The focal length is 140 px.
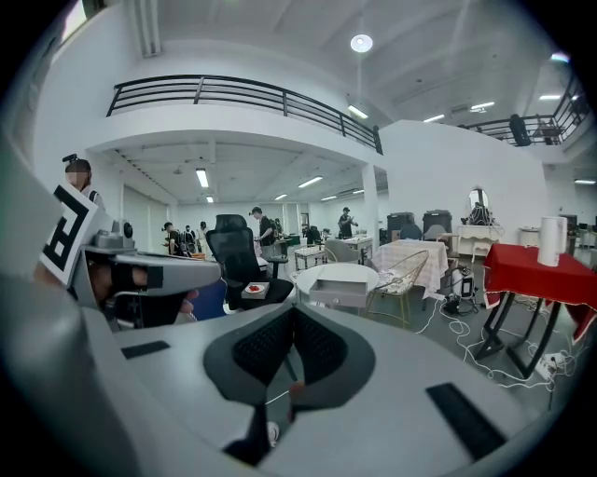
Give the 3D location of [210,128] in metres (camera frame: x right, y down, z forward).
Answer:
(-1.133, -1.408, 1.401)

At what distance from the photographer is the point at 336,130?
2.76m

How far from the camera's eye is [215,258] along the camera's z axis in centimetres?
112.2

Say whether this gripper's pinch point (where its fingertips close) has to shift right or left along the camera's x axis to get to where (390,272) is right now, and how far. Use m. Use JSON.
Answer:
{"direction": "right", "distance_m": 0.849}

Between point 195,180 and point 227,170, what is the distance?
1.10 meters

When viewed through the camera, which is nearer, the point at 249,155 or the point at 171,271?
the point at 171,271

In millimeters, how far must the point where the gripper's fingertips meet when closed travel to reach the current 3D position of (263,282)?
1236

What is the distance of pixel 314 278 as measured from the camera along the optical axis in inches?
33.54

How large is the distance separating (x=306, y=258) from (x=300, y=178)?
3.37 meters

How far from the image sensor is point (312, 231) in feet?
14.80

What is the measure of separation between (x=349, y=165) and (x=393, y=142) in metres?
1.46

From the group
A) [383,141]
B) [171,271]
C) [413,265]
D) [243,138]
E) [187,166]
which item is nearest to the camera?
[171,271]

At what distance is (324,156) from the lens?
3.21 meters

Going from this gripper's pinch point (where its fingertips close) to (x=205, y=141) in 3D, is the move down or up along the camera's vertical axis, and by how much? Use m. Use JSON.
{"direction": "up", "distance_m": 1.676}

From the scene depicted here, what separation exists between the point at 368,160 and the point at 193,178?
468.0 centimetres

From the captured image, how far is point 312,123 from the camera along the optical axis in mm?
2444

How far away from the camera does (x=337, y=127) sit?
2.77 meters

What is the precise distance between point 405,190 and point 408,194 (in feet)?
0.42

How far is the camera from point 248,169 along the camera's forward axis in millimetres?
3428

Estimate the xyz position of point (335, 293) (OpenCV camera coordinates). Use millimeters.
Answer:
(154, 236, 532)

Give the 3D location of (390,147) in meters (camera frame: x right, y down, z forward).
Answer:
(2.649, -2.496, 3.178)

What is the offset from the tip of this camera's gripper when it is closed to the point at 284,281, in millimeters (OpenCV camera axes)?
(-108, 393, 1202)

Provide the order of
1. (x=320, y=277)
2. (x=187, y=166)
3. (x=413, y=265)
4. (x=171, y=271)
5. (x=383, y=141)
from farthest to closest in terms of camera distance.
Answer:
(x=383, y=141), (x=187, y=166), (x=413, y=265), (x=320, y=277), (x=171, y=271)

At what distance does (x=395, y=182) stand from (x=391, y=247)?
116.92 inches

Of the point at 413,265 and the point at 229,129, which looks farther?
the point at 229,129

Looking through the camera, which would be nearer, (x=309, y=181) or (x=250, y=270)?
(x=250, y=270)

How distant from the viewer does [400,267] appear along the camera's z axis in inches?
49.64
